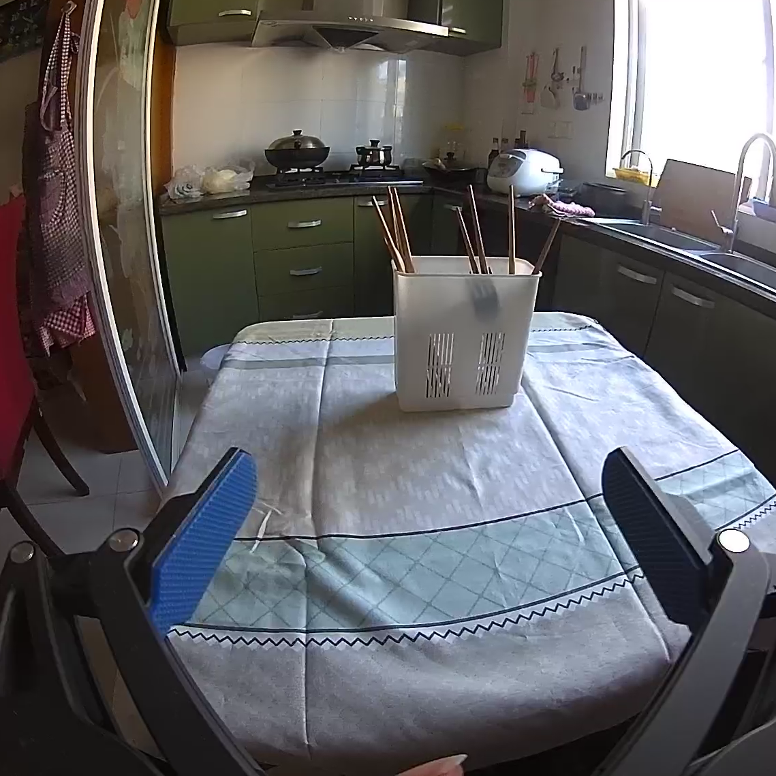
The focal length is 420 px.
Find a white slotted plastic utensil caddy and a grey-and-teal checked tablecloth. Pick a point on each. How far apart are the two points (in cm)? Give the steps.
White slotted plastic utensil caddy: at (464, 334), depth ≈ 41.3 cm
Grey-and-teal checked tablecloth: at (432, 572), depth ≈ 27.1 cm
Offset across the image ≈ 17.7 cm
Depth offset = 41.3 − 27.1 = 14.2 cm
Total distance = √(offset across the image² + depth offset²) = √(17.7² + 14.2²) = 22.7 cm
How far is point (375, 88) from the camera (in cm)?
209.3
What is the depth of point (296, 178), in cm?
184.7
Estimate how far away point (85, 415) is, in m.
1.37
